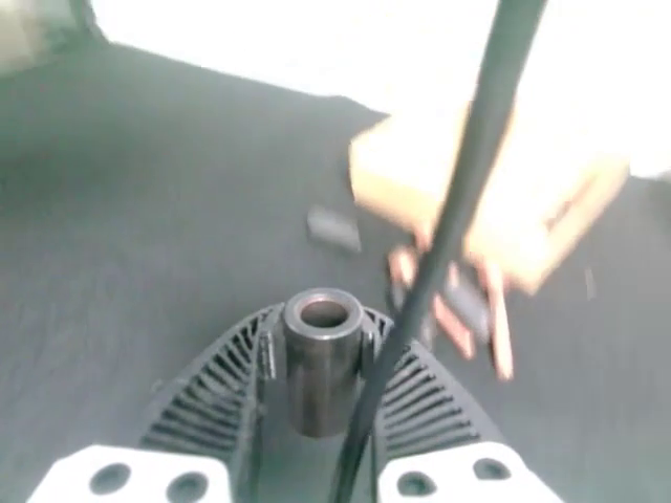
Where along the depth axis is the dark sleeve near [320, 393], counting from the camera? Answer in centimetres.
~12.2 cm.
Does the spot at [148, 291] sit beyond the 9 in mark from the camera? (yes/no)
Yes.
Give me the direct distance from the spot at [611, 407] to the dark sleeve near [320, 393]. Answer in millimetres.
~198 mm.
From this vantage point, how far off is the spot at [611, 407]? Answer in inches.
~9.8 in.
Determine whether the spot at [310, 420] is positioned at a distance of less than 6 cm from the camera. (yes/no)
No.
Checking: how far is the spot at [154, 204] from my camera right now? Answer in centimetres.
~38.4 cm.
